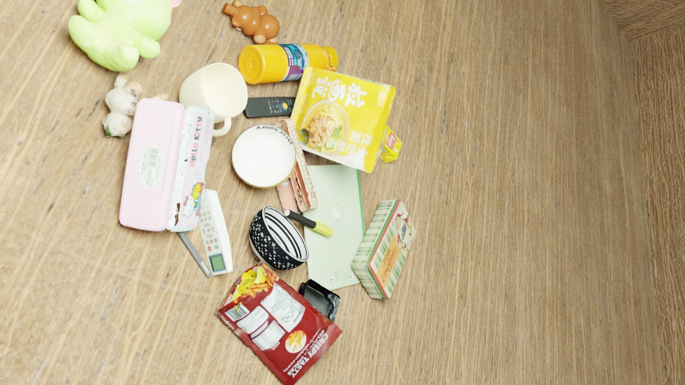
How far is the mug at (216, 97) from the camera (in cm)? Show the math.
Edges: (184, 80), (230, 128)
Physical size across the line of sight: about 11.6 cm
Size in the image = sqrt((230 - 184)^2 + (128 - 80)^2) = 66 px
Focal length: about 560 px
Distance from the camera = focal length * physical size / size in the image = 560 * 11.6 / 66 = 98.4 cm
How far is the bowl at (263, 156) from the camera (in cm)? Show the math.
Edges: (262, 124), (262, 189)
Physical size across the line of sight: about 11.9 cm
Size in the image = 189 - 124 = 65 px
Distance from the camera = focal length * physical size / size in the image = 560 * 11.9 / 65 = 102.5 cm
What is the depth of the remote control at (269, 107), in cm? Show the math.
Edges: (245, 107), (293, 106)
Physical size across the line of sight: about 9.6 cm
Size in the image = sqrt((293 - 245)^2 + (107 - 106)^2) = 48 px
Distance from the camera = focal length * physical size / size in the image = 560 * 9.6 / 48 = 112.0 cm
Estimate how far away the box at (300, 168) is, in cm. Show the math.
Edges: (276, 122), (303, 212)
Physical size across the line of sight: about 18.1 cm
Size in the image = sqrt((303 - 276)^2 + (212 - 122)^2) = 94 px
Distance from the camera = focal length * physical size / size in the image = 560 * 18.1 / 94 = 107.8 cm
